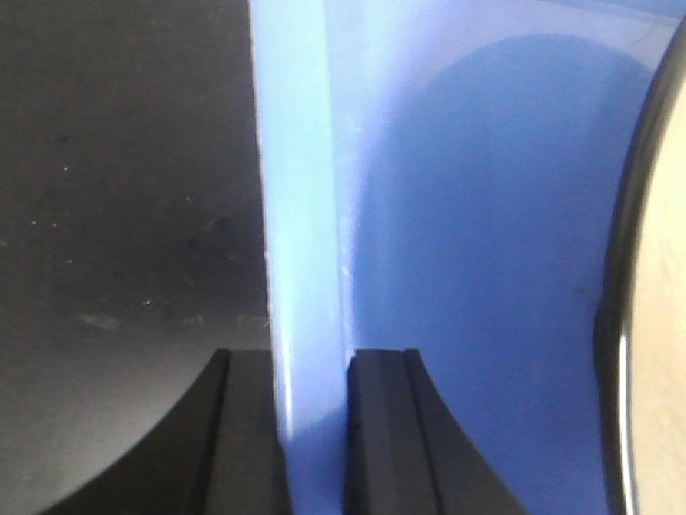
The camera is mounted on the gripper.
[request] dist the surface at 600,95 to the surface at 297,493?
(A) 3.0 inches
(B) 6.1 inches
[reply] B
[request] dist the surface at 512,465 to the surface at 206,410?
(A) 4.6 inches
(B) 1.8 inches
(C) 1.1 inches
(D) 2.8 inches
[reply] A
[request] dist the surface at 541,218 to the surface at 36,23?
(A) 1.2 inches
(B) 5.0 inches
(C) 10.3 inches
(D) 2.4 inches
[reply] C
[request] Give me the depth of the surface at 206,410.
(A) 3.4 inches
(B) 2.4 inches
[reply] A
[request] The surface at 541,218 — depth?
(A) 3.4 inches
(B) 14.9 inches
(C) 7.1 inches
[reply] C
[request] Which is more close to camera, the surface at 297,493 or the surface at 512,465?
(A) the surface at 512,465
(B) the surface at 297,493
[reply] B
